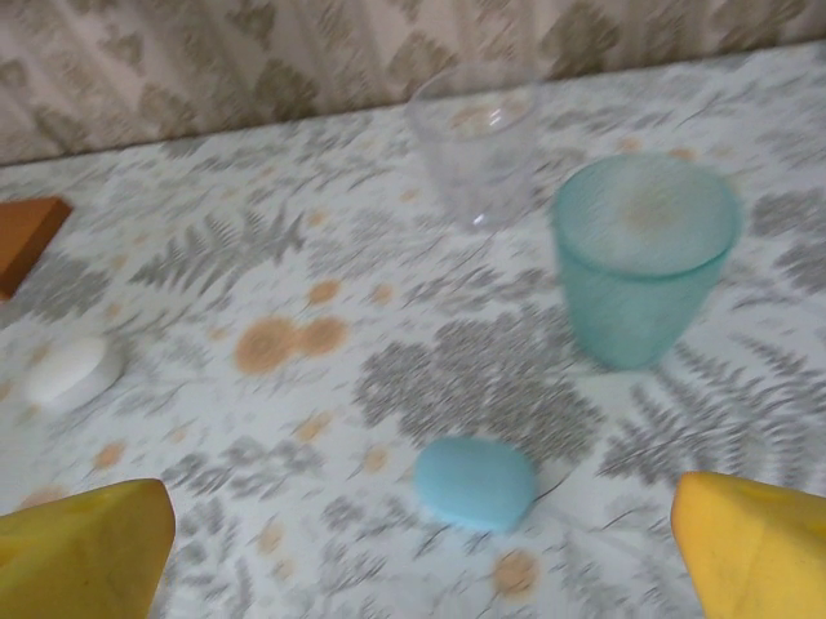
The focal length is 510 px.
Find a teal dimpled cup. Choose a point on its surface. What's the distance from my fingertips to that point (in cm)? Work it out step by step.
Where the fingertips would meet: at (423, 500), depth ≈ 9.3 cm
Teal dimpled cup: at (647, 225), depth ≈ 22.6 cm
Ahead = object depth - fingertip depth = 22.6 - 9.3 = 13.3 cm
Right of the fingertips ≈ 10.3 cm
Down from the fingertips ≈ -7.4 cm
Straight-line distance = √(ahead² + right² + down²) = √(13.3² + 10.3² + (-7.4)²) = 18.4 cm
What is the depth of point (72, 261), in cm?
45.9
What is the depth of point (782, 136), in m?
0.36
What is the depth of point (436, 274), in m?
0.35
